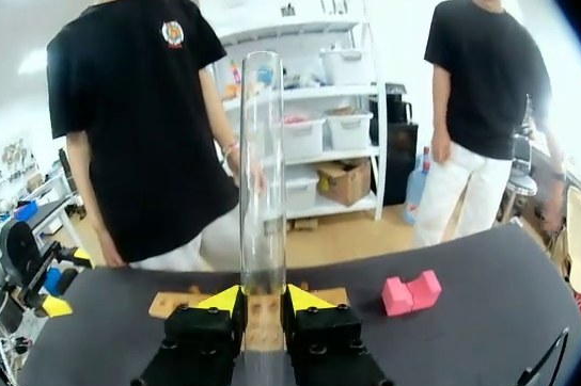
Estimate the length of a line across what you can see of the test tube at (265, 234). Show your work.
Physical size ≈ 2.0 cm
Edge pixels: (240, 234), (285, 234)
Size in the image = 285 − 240 = 45 px
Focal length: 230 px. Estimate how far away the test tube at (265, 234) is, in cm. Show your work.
Depth = focal length × physical size / size in the image = 230 × 2.0 / 45 = 10.2 cm
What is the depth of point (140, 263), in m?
0.442
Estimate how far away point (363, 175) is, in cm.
153.5
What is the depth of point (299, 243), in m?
1.592
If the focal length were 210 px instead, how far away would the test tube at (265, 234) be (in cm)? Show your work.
Depth = focal length × physical size / size in the image = 210 × 2.0 / 45 = 9.3 cm
